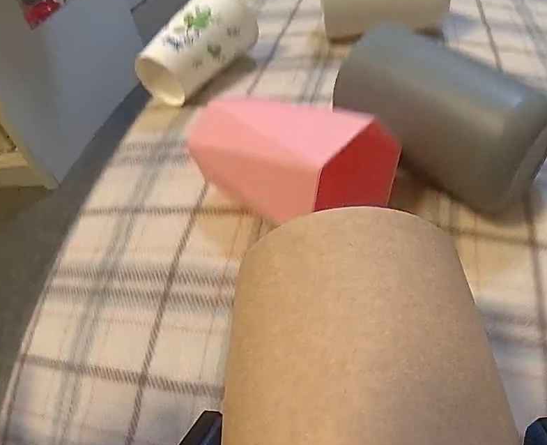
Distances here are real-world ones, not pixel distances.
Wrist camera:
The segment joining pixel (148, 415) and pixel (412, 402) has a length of 14.6 cm.
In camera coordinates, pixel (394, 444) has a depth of 7.0 cm.
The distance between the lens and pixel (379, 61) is 20.1 cm.
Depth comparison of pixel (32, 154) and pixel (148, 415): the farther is pixel (32, 154).
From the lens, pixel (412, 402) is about 7.6 cm away.
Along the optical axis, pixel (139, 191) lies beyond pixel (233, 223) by 3.8 cm.
